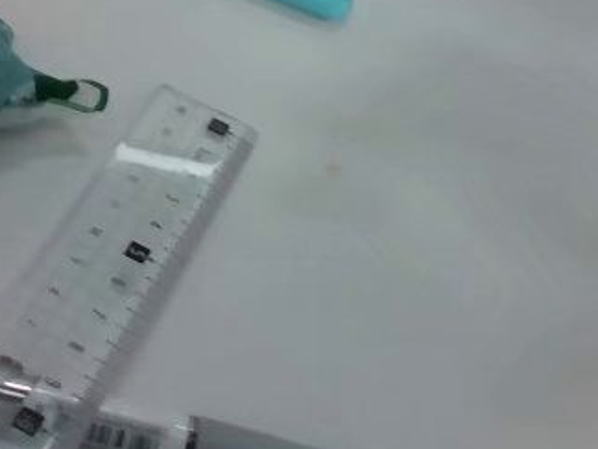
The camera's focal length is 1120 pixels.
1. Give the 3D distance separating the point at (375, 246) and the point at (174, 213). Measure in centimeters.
About 5.2 cm.
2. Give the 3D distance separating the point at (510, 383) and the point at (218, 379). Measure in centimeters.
About 7.3 cm.
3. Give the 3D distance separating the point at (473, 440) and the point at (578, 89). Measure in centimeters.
About 12.9 cm.
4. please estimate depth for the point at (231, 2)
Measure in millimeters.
The point at (231, 2) sits about 318 mm away.
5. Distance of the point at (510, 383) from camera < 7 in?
nope
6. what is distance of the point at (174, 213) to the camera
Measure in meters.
It's roughly 0.269 m from the lens.
